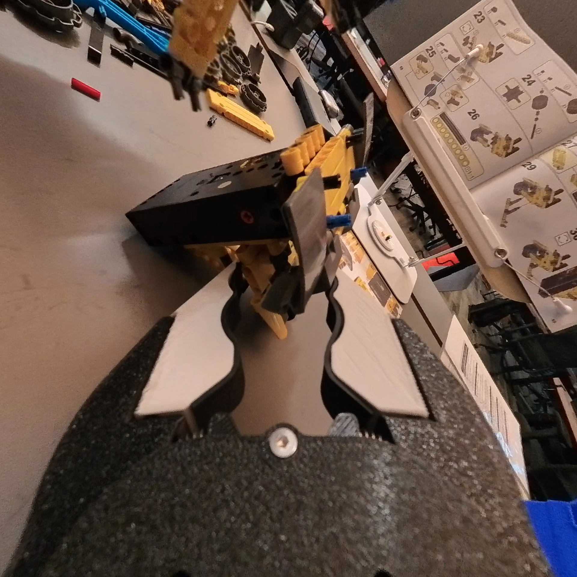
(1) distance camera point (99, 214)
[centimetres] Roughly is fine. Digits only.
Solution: 15
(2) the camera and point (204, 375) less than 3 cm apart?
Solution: no
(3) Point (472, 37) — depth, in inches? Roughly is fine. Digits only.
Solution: 11
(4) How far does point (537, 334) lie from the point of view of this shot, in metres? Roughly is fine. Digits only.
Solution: 2.89
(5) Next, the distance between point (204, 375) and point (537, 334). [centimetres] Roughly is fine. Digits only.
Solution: 414
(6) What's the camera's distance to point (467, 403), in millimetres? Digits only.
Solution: 64
